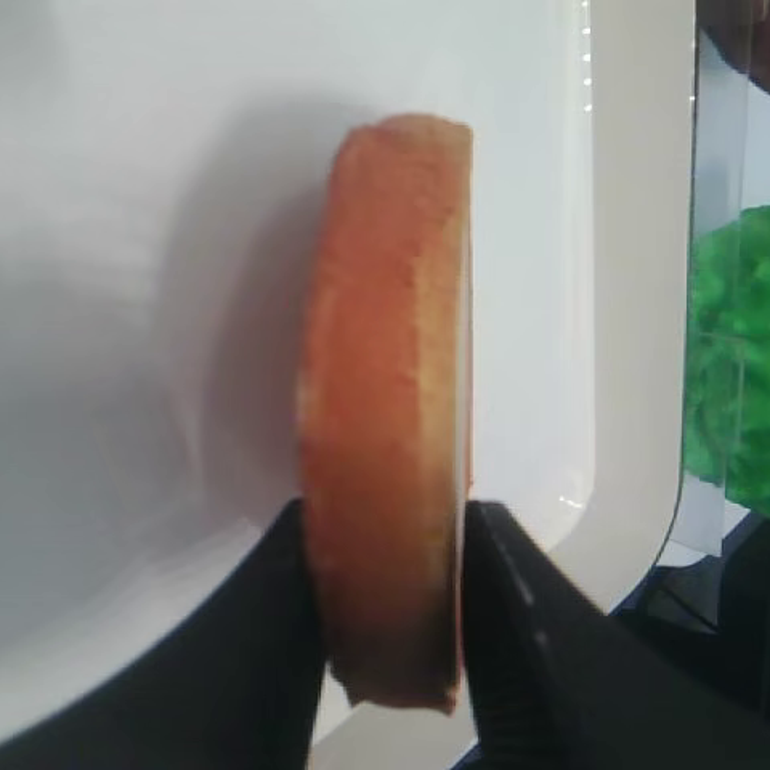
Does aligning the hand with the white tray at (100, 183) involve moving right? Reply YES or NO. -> NO
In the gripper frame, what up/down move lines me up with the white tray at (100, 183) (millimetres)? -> It's 49 millimetres up.
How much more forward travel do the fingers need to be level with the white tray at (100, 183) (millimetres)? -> 23 millimetres along the approach axis.
